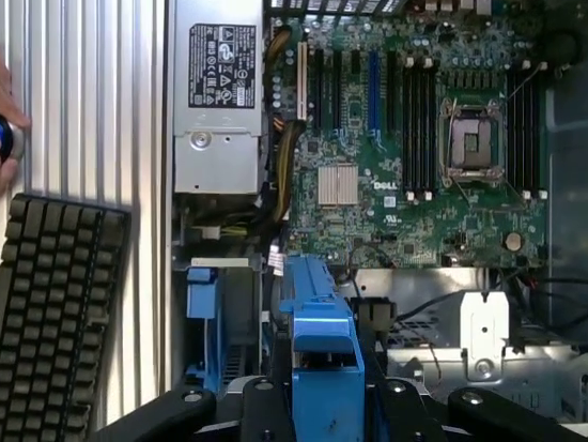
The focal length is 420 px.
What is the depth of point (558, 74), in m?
0.473
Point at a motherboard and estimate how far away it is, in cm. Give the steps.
Location: (421, 163)
Edges: (407, 16), (411, 267)
Apparent span = √((411 − 407)² + (267 − 16)²) = 251 px
Actual span ≈ 28.9 cm
Depth = focal length × actual span / apparent span = 420 × 28.9 / 251 = 48.4 cm
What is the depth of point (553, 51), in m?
0.468
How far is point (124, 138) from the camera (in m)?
0.478
